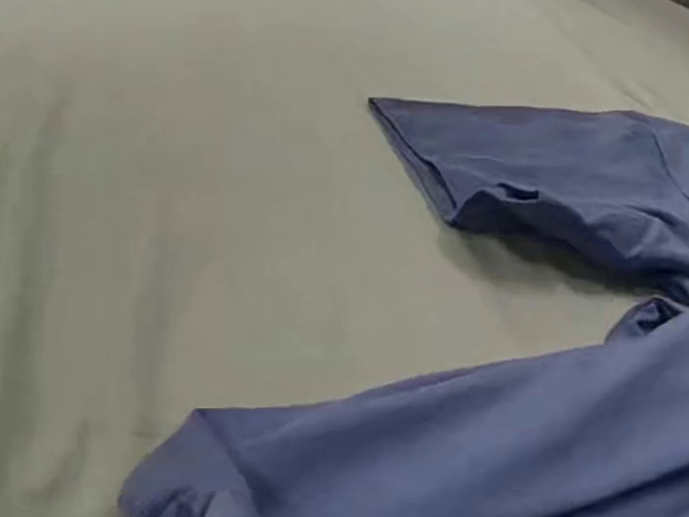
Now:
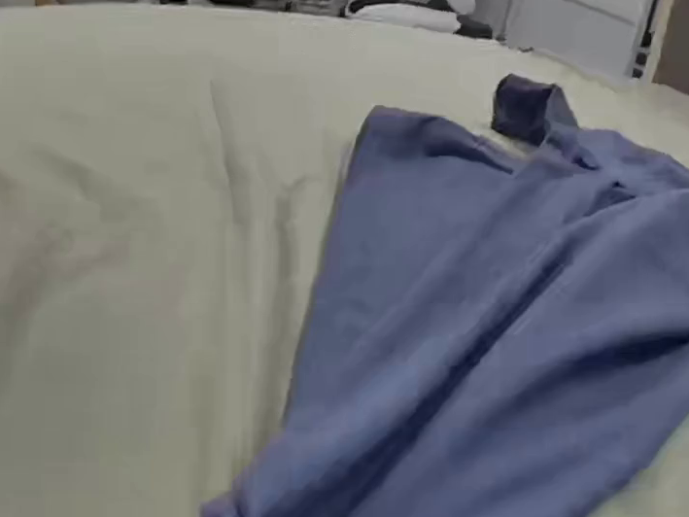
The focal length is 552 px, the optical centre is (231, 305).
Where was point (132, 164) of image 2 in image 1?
out of view
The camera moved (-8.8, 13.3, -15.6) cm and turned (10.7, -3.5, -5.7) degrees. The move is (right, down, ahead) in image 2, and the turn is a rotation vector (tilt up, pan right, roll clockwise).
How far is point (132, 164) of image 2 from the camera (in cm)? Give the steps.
Match in image 1: out of view, so can't triangulate
Estimated depth: about 31.4 cm
